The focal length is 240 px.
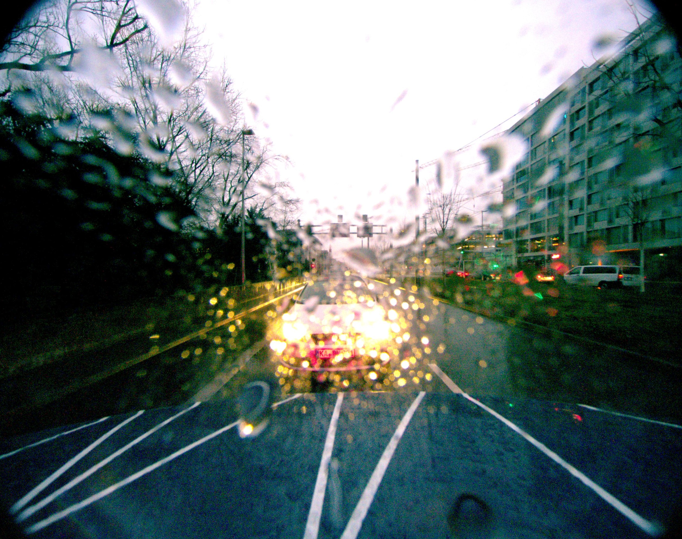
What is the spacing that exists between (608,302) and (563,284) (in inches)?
414

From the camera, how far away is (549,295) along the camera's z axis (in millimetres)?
12554

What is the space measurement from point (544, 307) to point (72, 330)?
43.4ft

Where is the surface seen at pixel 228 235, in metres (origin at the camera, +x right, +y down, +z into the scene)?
(-9.69, -3.08, 20.41)

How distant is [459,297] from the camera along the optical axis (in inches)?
480

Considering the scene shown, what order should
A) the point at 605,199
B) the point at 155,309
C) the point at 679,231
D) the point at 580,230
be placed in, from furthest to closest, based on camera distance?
the point at 580,230 → the point at 605,199 → the point at 679,231 → the point at 155,309

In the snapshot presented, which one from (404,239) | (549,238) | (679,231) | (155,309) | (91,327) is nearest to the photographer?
(91,327)

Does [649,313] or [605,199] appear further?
[605,199]

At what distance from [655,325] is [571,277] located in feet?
57.8

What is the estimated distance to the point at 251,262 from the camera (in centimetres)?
2028

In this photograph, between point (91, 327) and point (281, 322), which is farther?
point (281, 322)

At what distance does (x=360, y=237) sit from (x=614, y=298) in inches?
842

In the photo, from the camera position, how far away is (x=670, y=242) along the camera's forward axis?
27.5 meters

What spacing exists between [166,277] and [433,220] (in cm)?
1290

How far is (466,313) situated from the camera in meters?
8.51

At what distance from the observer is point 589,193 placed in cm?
3675

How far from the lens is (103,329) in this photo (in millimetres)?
4594

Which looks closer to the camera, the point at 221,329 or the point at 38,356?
the point at 38,356

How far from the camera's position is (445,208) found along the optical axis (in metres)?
13.8

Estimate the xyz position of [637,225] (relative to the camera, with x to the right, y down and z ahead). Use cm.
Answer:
(1699, -271, 1381)

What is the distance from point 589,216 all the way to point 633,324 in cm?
4410

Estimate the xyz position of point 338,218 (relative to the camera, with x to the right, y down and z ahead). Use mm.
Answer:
(-429, -6502, 29070)

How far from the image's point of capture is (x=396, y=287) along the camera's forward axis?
1975cm
